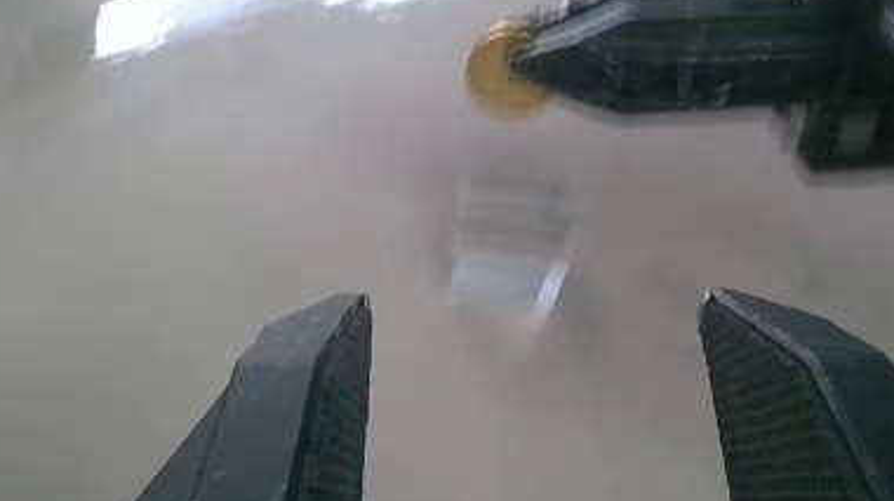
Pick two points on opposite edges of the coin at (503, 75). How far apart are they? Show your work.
Actual size ~ 2.2 cm
Edge pixels: (490, 26), (515, 117)
Size in pixels = sqrt((515 - 490)**2 + (117 - 26)**2) = 94 px
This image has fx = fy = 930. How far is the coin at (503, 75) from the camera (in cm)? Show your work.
Distance = focal length * actual size / size in pixels = 930 * 2.2 / 94 = 21.8 cm
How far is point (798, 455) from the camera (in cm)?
7.5
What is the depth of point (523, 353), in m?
0.209
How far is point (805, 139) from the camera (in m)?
0.211
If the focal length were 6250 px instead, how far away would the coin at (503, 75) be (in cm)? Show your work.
Distance = focal length * actual size / size in pixels = 6250 * 2.2 / 94 = 146.3 cm
